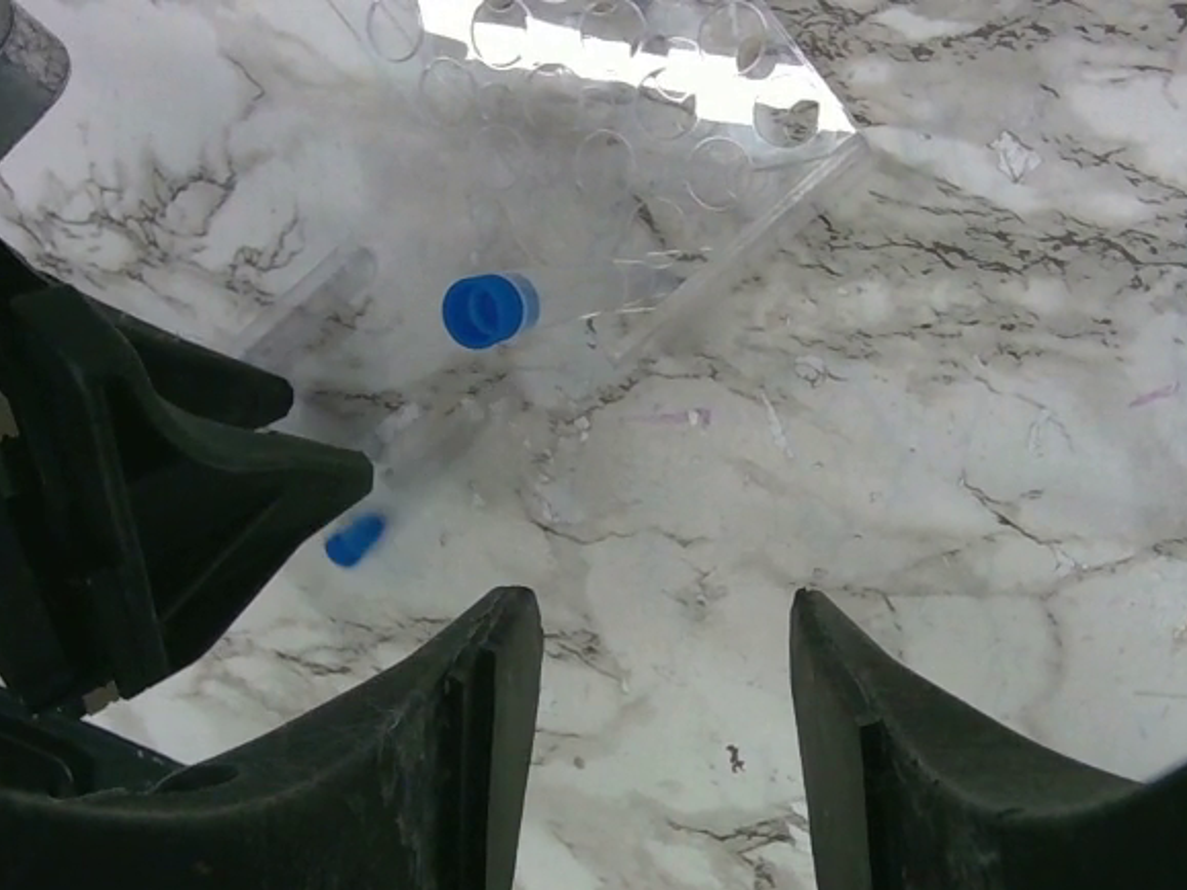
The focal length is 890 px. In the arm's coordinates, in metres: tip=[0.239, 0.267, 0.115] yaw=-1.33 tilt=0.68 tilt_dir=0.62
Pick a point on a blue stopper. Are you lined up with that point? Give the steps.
Blue stopper: at (493, 298)
Where the gripper would land, going straight down: (784, 478)
Offset right in the image ≈ -0.035 m
Offset up in the image ≈ 0.051 m
Image right, in the arm's axes = (cos(yaw), sin(yaw)) = (cos(-1.33), sin(-1.33)) = (0.238, -0.971)
Image up, in the arm's axes = (-sin(yaw), cos(yaw)) = (0.971, 0.238)
Move = offset right × image right + offset up × image up = -0.035 × (0.238, -0.971) + 0.051 × (0.971, 0.238) = (0.041, 0.046) m
Target = tip + move = (0.239, 0.267) + (0.041, 0.046) = (0.280, 0.313) m
Length of the move = √(0.041² + 0.046²) = 0.062 m
Lined up (within 0.02 m)? 0.062 ≥ 0.02, so no
